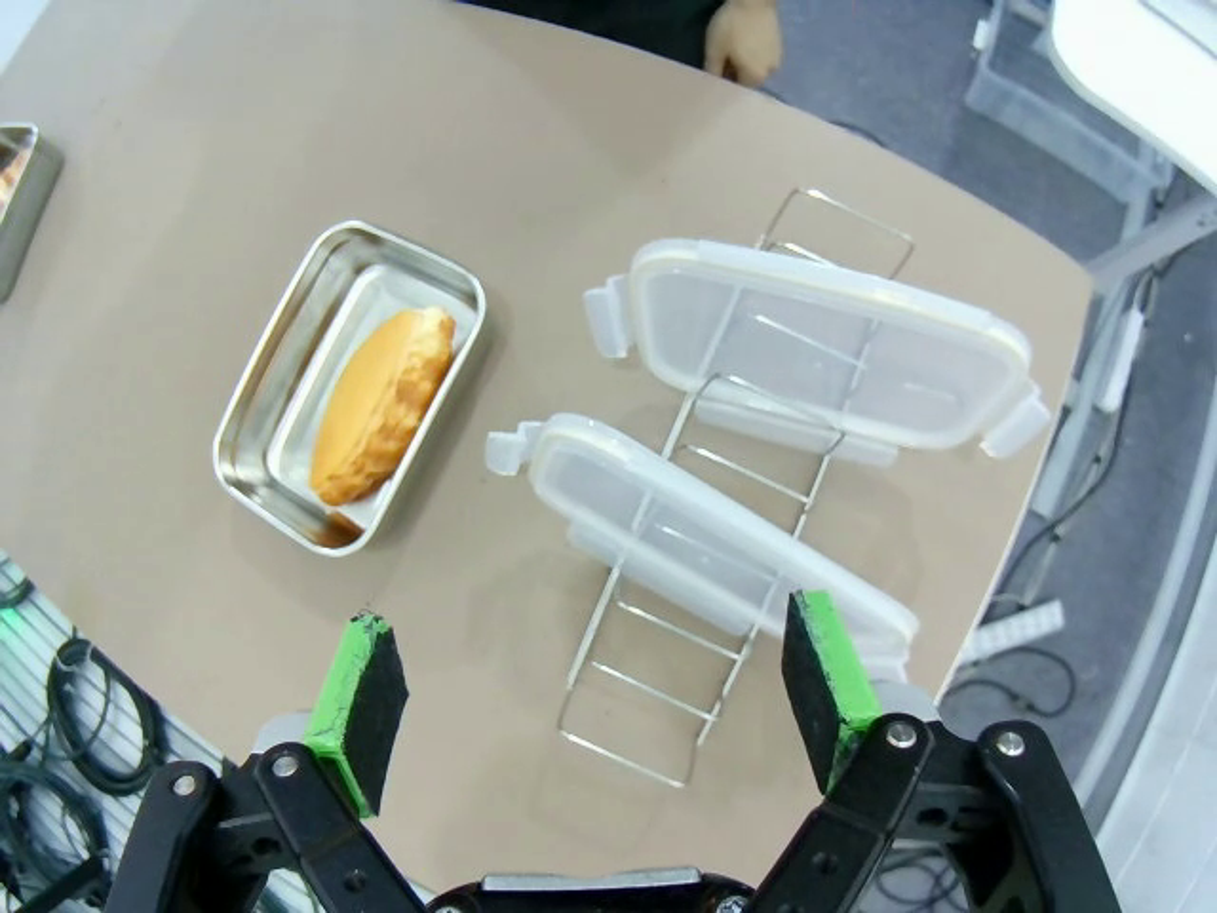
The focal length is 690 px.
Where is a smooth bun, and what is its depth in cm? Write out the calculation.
Position in the image: (385, 400)
Endpoints: (325, 501), (430, 307)
Apparent size = √((430 - 325)² + (501 - 307)²) = 221 px
Physical size ≈ 13.9 cm
Depth = focal length × physical size / apparent size = 690 × 13.9 / 221 = 43.4 cm
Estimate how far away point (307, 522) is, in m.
0.435
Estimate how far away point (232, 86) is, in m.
0.537
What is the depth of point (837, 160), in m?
0.440
